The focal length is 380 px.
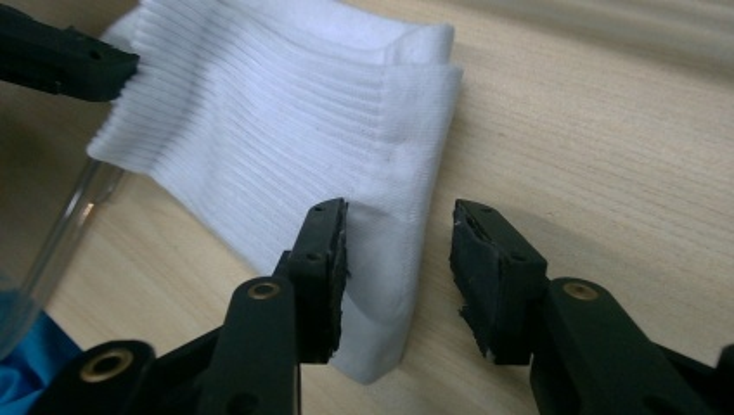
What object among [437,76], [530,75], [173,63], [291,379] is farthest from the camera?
[173,63]

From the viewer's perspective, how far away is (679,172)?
0.102 meters

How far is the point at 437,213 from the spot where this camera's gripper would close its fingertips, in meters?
0.017

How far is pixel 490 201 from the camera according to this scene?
11.6cm

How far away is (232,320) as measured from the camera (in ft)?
0.197

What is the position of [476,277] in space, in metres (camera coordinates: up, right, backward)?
(-0.015, 0.024, -0.080)

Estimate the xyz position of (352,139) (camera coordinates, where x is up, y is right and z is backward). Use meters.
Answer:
(0.020, -0.004, -0.109)

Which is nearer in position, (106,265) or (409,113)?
(409,113)

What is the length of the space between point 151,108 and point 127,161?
25 millimetres

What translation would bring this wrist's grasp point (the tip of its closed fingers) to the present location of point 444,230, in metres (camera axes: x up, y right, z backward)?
(-0.001, 0.016, -0.007)

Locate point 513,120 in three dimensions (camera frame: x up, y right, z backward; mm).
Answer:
(27, 46, -118)

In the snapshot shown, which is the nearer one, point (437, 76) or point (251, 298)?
point (251, 298)

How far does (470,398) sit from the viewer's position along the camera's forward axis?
10.8 cm

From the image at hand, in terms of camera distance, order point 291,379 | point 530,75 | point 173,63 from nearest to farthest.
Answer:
1. point 291,379
2. point 530,75
3. point 173,63

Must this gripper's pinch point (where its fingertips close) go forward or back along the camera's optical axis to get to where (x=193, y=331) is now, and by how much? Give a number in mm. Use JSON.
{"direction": "forward", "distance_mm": 30}

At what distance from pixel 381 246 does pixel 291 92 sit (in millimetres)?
64

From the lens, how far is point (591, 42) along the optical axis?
0.377ft

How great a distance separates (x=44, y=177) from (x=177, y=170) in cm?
9.0

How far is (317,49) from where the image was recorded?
0.402ft

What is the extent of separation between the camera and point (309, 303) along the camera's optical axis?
0.072m

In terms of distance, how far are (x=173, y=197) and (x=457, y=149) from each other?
116 millimetres

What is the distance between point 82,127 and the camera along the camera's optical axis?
7.22 inches

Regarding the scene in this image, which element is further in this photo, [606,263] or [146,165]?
[146,165]

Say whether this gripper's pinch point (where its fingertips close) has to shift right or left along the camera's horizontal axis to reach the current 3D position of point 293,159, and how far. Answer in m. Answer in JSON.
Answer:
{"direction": "left", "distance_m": 0.032}

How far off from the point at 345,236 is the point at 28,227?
0.179 m

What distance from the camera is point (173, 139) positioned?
0.152 m

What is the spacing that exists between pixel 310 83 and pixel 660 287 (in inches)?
4.56
